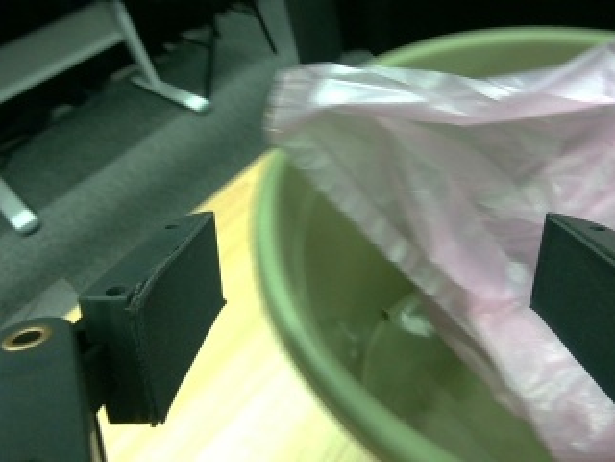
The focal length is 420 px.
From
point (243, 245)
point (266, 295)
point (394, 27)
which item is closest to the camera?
point (266, 295)

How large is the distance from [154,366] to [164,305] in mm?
10

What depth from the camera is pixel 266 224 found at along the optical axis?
0.499 ft

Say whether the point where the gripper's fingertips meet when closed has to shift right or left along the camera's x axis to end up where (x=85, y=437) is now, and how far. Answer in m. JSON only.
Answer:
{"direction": "left", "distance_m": 0.045}

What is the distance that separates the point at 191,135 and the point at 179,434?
1.529 meters

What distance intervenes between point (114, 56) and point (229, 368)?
81.03 inches

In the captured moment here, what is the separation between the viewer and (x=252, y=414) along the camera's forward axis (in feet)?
0.995

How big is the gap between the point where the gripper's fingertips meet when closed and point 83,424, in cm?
7.8

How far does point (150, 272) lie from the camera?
7.4cm

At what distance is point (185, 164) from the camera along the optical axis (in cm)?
158.6

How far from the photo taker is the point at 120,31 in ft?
5.825

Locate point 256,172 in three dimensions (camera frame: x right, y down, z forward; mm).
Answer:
(-56, -66, 477)

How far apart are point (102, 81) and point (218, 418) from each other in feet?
6.831

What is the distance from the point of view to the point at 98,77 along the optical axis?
1.993 metres

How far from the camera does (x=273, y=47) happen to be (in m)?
2.017

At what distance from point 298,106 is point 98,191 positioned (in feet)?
5.366

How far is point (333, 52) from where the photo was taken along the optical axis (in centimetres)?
149.3

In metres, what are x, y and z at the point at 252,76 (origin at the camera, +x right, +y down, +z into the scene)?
(-0.243, -0.701, 1.914)

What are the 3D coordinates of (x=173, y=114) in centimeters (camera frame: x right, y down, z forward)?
(-55.7, -49.0, 181.0)

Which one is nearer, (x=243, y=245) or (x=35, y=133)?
(x=243, y=245)

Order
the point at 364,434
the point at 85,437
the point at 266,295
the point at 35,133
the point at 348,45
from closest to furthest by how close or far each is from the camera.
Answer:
the point at 85,437 → the point at 364,434 → the point at 266,295 → the point at 348,45 → the point at 35,133

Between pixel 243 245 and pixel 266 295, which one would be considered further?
pixel 243 245

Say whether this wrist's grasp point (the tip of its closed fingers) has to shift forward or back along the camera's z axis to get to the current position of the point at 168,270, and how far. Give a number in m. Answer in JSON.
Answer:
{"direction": "back", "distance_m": 0.034}

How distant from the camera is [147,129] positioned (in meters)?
1.765

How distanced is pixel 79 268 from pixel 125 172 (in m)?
0.428

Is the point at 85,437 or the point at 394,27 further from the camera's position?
the point at 394,27

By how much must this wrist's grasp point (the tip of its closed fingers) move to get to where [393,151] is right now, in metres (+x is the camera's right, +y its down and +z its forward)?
(0.004, -0.024, 0.004)
